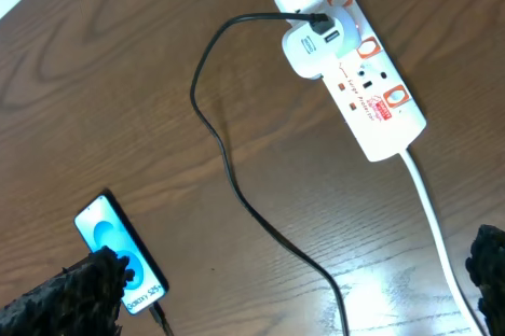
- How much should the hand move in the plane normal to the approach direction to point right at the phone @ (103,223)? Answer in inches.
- Shift 10 inches to the left and 9 inches down.
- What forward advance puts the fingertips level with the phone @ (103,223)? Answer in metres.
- Around 0.30 metres forward.
